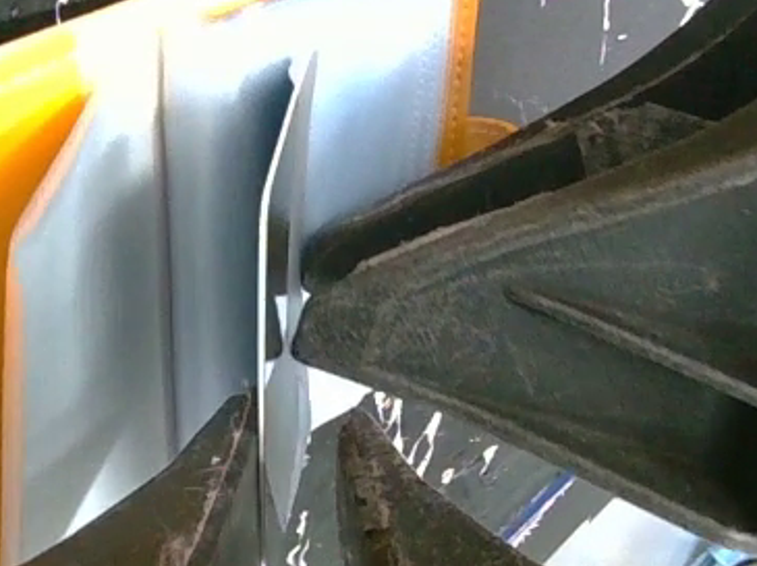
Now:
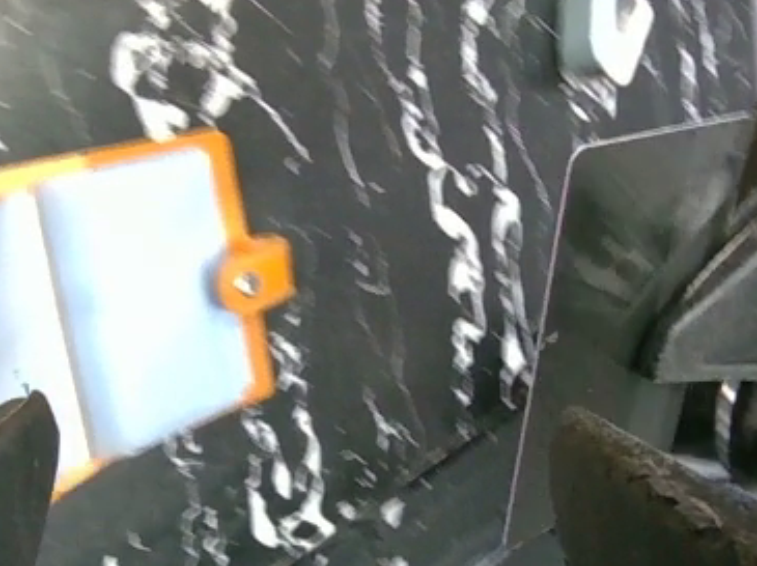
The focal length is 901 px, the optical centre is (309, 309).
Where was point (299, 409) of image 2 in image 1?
hidden
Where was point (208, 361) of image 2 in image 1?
hidden
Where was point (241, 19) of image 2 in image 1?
out of view
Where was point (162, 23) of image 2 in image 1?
out of view
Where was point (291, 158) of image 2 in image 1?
out of view
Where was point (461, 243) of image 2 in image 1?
hidden
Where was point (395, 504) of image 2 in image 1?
[493, 454]
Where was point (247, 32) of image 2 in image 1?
out of view
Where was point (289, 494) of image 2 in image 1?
hidden
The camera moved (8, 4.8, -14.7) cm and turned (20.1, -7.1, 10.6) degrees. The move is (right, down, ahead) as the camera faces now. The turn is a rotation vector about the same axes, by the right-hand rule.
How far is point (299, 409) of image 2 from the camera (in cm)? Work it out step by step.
Same point in image 1: hidden, so can't triangulate
Depth by eye ~ 37.2 cm
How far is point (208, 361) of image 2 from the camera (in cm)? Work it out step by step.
Same point in image 1: hidden, so can't triangulate
Depth by eye ~ 32.4 cm
